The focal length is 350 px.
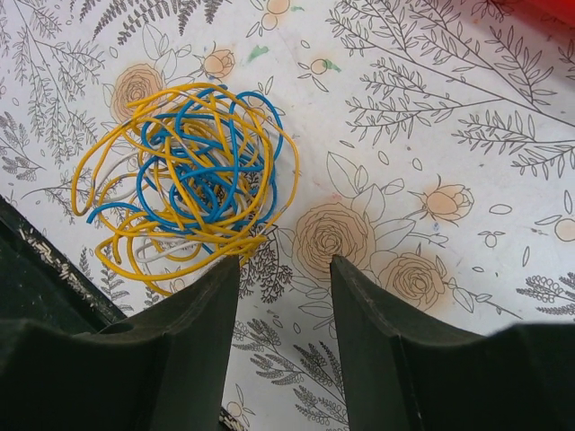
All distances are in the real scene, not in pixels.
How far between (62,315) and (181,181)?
149 mm

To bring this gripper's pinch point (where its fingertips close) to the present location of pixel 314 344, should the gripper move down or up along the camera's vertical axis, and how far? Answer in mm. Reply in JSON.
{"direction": "down", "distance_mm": 43}

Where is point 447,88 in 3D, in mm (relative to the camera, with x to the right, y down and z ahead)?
(72, -59, 158)

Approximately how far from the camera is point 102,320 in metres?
0.226

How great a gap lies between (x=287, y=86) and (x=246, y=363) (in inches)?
5.76

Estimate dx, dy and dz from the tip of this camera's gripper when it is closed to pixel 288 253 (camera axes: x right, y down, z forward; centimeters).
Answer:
(0.2, -0.2, 3.1)

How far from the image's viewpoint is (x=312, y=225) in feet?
0.579

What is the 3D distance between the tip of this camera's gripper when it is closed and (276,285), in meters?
0.036

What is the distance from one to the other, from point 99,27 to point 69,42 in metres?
0.026

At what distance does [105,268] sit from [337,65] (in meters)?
0.179

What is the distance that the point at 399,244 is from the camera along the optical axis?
16.3 cm

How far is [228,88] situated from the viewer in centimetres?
19.3

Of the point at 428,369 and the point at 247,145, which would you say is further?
the point at 247,145

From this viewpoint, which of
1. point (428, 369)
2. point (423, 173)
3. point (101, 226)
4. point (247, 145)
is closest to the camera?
point (428, 369)

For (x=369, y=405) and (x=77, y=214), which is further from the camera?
(x=77, y=214)

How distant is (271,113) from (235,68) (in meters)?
0.034

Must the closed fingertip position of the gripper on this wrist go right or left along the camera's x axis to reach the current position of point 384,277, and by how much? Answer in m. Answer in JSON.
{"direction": "right", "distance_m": 0.046}

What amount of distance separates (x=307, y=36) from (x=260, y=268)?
4.81 inches

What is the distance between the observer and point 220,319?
0.109m

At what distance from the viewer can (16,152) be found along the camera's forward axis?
24.5 cm

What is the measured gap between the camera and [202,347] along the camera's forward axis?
87mm

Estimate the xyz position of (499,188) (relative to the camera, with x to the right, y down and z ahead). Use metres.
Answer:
(0.091, -0.013, 0.150)

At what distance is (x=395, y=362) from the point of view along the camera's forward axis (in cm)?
6.2

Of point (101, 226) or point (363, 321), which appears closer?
point (363, 321)

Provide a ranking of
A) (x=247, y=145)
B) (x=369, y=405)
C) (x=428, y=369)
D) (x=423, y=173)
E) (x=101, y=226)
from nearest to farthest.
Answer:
(x=428, y=369), (x=369, y=405), (x=423, y=173), (x=247, y=145), (x=101, y=226)

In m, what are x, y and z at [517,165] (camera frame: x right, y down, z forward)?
(0.098, -0.023, 0.149)

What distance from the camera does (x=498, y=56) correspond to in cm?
15.2
